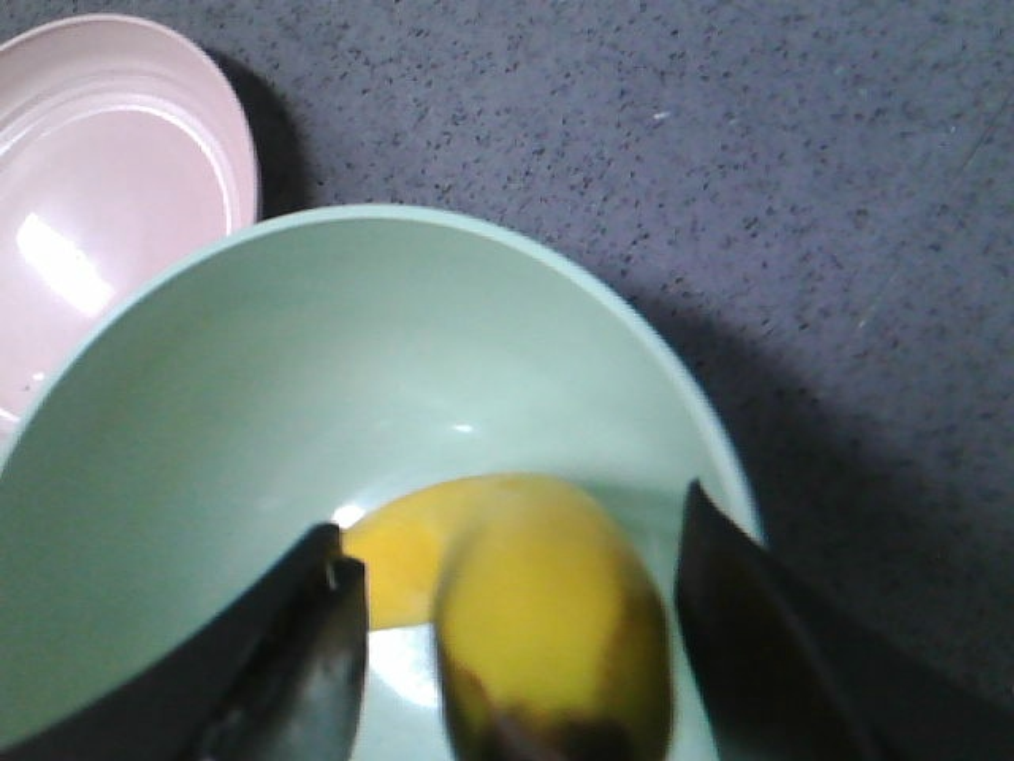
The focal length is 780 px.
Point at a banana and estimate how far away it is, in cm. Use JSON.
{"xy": [541, 601], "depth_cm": 11.4}
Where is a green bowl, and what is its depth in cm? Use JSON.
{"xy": [339, 360], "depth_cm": 24.0}
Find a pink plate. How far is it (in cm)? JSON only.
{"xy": [129, 159], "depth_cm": 33.2}
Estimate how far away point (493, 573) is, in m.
0.122
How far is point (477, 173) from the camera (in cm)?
29.2
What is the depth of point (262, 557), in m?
0.246
